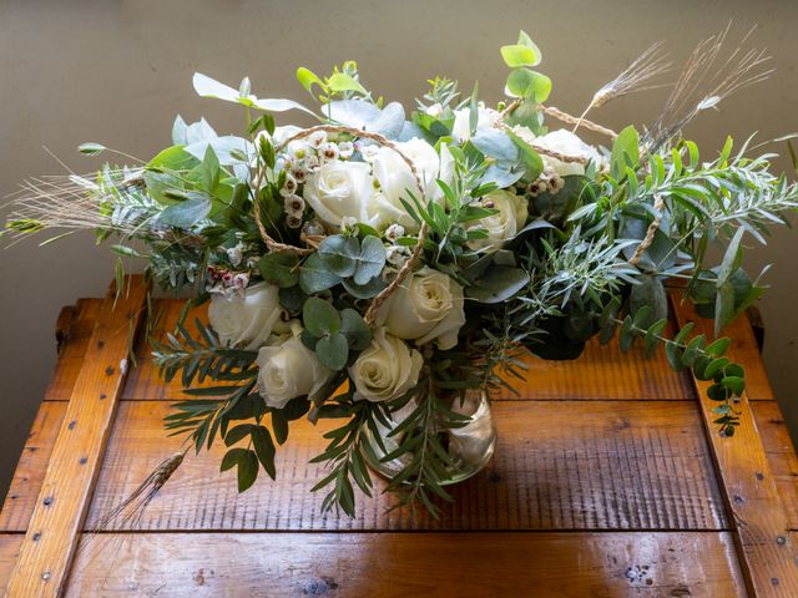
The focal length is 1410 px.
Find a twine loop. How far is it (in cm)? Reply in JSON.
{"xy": [318, 239], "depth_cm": 116.3}
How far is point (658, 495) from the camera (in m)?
1.42
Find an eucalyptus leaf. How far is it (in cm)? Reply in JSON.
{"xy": [498, 284], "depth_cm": 117.8}
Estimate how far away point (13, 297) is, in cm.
187.9
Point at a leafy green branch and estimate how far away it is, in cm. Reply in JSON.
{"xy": [687, 358], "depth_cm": 116.9}
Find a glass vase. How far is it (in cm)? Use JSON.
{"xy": [453, 440], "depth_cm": 142.6}
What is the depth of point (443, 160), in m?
1.16
